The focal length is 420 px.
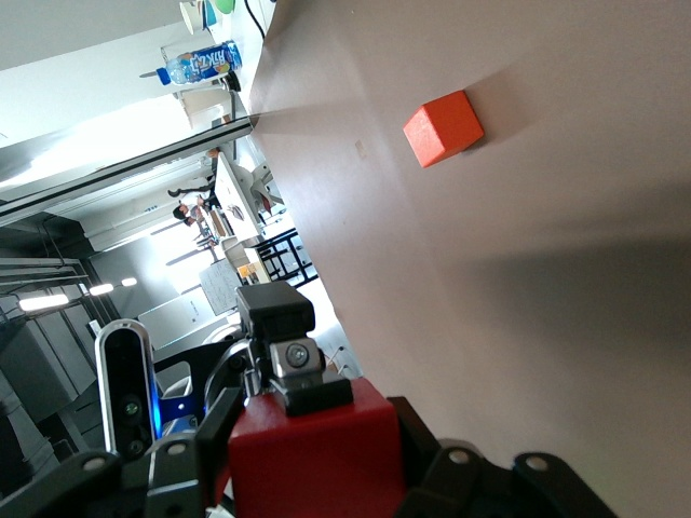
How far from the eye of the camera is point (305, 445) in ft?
0.388

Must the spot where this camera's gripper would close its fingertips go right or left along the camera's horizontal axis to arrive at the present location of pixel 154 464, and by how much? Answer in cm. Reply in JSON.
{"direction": "left", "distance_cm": 4.0}

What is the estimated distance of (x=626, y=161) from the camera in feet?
0.924

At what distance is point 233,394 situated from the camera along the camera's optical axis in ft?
0.487

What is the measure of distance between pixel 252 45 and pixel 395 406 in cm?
97.5

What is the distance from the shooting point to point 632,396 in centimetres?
36.9

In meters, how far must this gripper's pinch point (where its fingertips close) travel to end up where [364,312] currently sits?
0.888

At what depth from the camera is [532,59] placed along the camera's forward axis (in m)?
0.313

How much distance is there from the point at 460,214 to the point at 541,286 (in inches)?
4.89

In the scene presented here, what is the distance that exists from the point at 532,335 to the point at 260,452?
0.416m

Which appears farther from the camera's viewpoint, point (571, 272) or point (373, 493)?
point (571, 272)

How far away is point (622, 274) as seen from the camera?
324 mm

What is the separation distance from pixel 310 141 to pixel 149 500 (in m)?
0.817

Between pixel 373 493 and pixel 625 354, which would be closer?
pixel 373 493

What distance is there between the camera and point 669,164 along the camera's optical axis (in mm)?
258

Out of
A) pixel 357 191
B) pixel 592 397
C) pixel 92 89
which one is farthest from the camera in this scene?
pixel 92 89

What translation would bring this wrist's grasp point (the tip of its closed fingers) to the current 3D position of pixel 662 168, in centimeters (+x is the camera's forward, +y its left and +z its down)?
(9.9, -21.1, -11.8)

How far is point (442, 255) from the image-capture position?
56.8cm

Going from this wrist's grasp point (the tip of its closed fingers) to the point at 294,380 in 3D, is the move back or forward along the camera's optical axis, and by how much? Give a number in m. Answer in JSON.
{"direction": "back", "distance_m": 0.027}

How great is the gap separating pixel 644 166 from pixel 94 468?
33.0cm

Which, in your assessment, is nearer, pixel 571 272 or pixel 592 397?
pixel 571 272

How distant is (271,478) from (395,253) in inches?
23.74

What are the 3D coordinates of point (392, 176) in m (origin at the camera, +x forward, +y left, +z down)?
(0.597, -0.063, -0.120)

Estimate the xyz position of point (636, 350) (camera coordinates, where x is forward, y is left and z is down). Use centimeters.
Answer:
(34.2, -23.8, 7.4)

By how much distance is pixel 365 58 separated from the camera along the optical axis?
20.80 inches

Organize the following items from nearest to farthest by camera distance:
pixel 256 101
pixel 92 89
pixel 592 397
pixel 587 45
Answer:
pixel 587 45 < pixel 592 397 < pixel 256 101 < pixel 92 89

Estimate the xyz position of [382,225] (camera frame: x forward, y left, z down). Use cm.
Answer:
(70.3, -5.8, -6.0)
